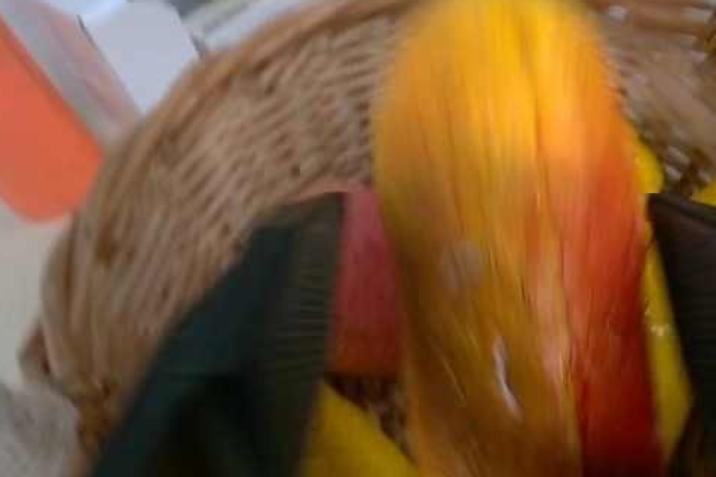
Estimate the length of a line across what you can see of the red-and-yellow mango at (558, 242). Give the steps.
True span ≈ 4.1 cm
Edges: (397, 264), (647, 231)
Apparent span = √((647 - 397)² + (264 - 231)²) = 252 px
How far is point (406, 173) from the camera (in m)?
0.10
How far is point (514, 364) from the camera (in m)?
0.08
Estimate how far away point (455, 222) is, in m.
0.09
